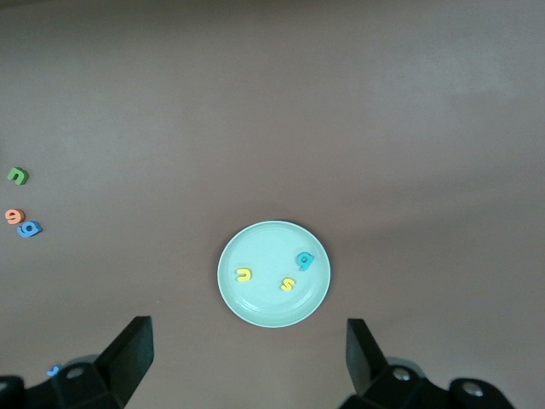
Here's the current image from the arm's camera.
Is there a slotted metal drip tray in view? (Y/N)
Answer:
N.
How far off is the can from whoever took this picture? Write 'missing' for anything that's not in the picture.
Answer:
missing
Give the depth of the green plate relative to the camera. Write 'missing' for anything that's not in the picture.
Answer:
60.5 cm.
